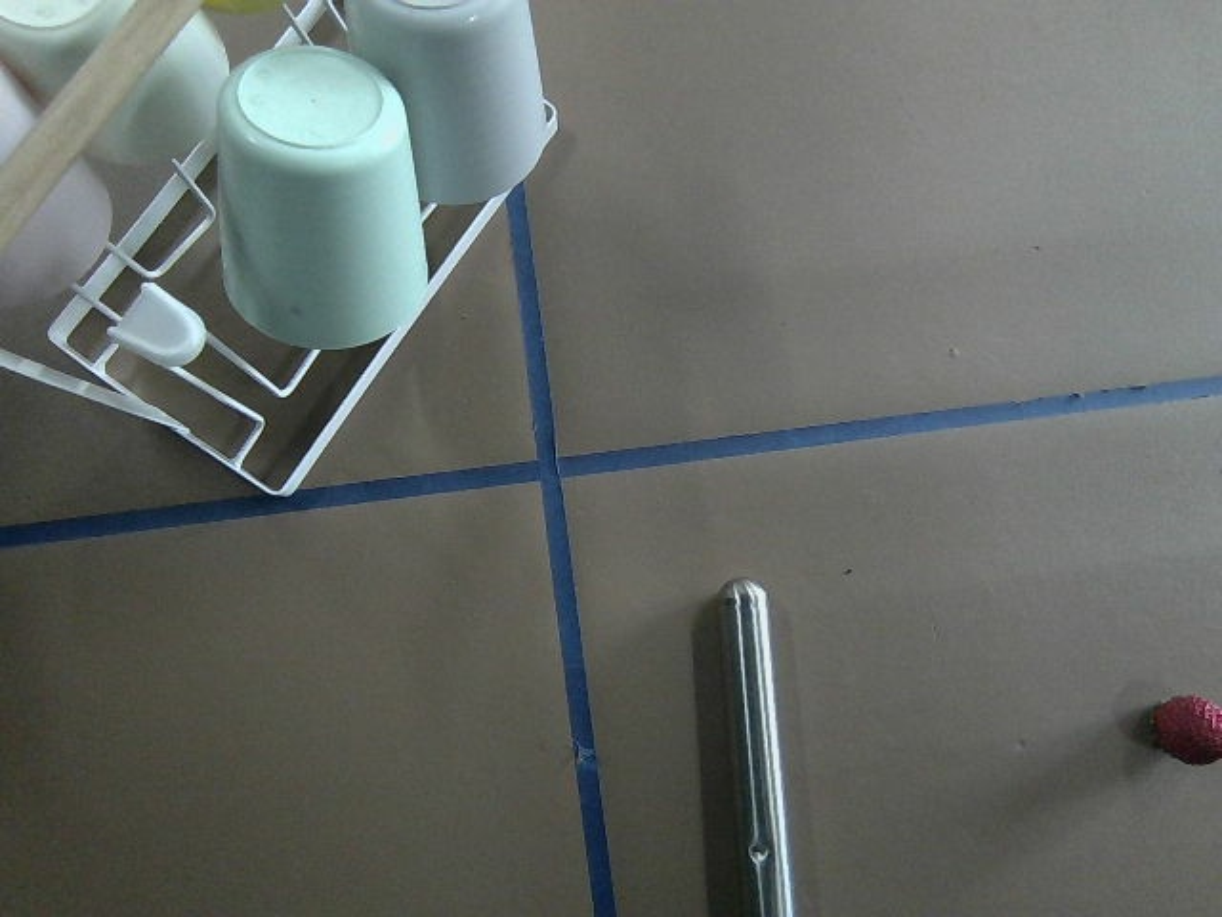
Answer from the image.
For this image, determine the depth of the mint-green tumbler located at (325, 268). Use centimetres. -> 30.0 centimetres.
The mint-green tumbler located at (325, 268) — how wide is it in reality? Use centimetres. -> 6.3 centimetres.
Along its longest axis, how long is the mint-green tumbler located at (325, 268)? Use centimetres. -> 9.9 centimetres.
